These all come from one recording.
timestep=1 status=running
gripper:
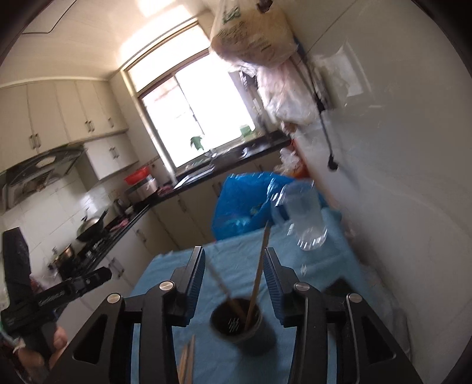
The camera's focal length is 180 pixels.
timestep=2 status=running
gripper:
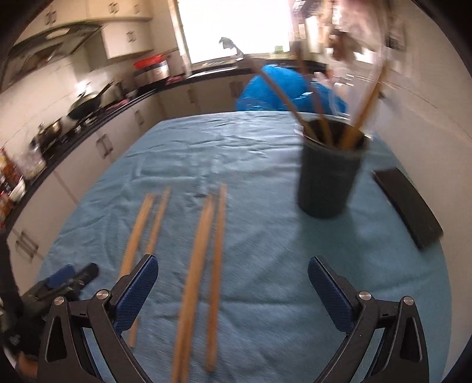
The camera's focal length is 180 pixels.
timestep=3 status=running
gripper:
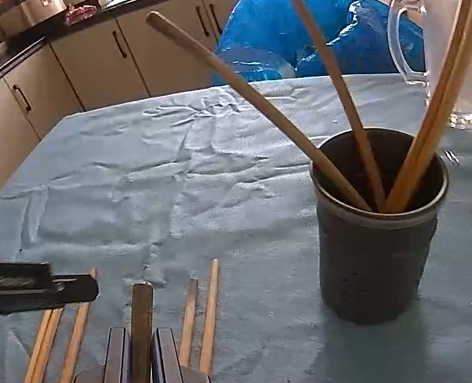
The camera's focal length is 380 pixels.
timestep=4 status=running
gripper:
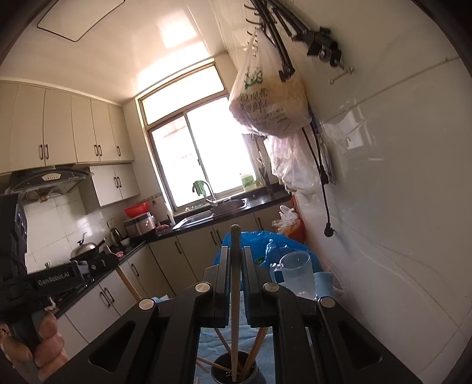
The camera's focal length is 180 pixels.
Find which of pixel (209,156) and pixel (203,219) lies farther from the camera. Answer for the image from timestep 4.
Pixel (209,156), I'd say.
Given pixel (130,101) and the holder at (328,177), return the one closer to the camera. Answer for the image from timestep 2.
The holder at (328,177) is closest.
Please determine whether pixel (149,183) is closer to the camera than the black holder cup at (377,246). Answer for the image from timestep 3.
No
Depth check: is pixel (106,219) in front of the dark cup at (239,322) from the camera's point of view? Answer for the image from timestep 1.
No
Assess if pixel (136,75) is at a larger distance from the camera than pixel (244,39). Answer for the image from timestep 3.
Yes
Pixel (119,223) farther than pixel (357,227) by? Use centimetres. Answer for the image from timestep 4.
Approximately 155.6 cm.
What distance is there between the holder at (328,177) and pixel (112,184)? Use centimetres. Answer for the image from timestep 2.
approx 40.2 cm
